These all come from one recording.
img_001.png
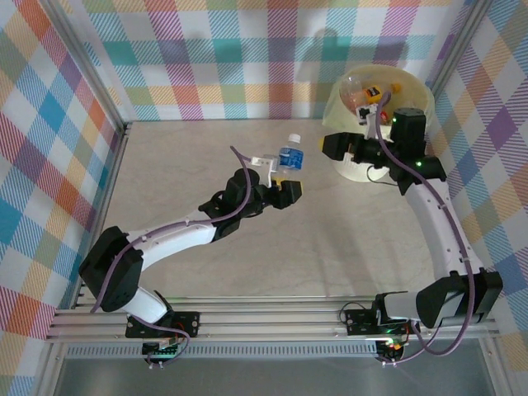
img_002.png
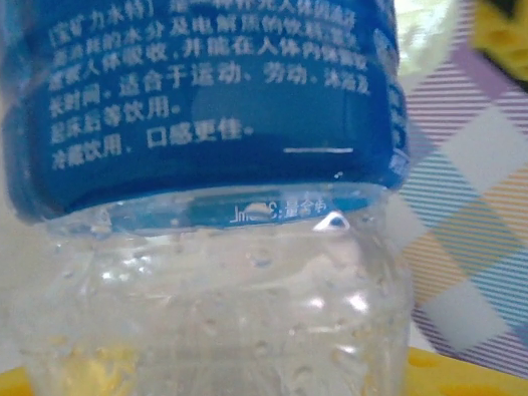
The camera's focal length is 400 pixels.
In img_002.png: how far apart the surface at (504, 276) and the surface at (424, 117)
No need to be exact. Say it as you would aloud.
twenty-five centimetres
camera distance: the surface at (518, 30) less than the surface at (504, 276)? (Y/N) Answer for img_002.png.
Y
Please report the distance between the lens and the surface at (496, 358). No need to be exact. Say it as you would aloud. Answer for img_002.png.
fifty-eight centimetres
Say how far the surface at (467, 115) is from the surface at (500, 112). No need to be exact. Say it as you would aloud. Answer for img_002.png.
four centimetres
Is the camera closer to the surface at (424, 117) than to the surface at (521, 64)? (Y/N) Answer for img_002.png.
N
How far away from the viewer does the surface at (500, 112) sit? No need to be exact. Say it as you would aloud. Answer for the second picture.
fifty-three centimetres
